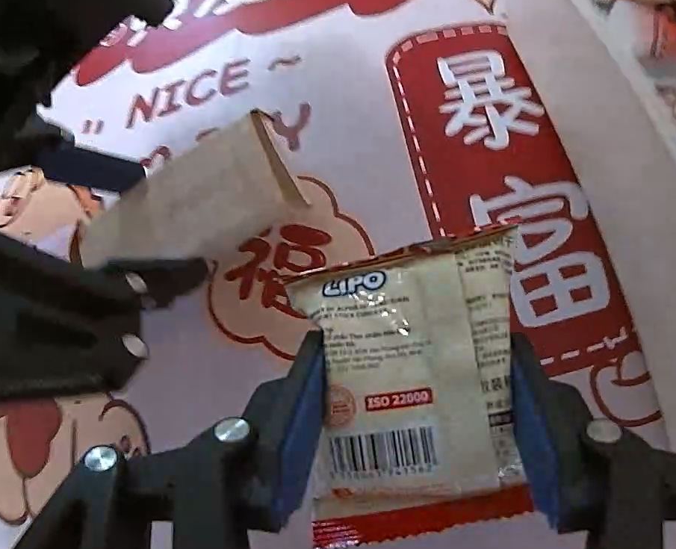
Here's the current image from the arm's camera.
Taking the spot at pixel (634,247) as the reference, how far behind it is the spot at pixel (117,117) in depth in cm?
13.4 cm
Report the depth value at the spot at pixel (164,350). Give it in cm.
19.5 cm
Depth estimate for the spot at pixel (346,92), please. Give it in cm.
22.6 cm
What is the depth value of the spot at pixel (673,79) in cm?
15.9 cm
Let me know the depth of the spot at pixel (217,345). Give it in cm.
19.0 cm
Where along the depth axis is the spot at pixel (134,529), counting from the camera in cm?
6.8 cm
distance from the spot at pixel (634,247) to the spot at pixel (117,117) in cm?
29.9 cm
